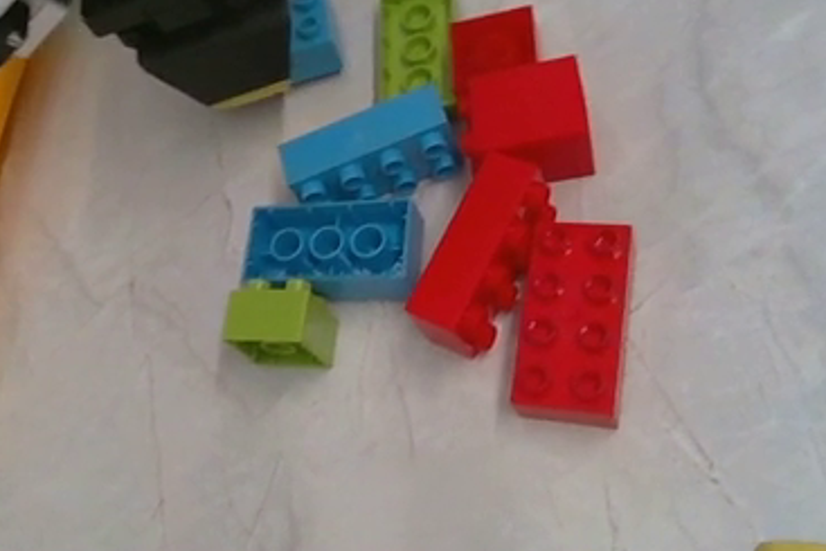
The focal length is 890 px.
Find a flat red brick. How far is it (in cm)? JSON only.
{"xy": [572, 320], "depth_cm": 28.1}
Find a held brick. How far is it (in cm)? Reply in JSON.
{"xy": [313, 30], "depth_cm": 36.7}
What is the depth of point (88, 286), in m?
0.390
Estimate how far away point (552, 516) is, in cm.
27.7
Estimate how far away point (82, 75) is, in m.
0.448
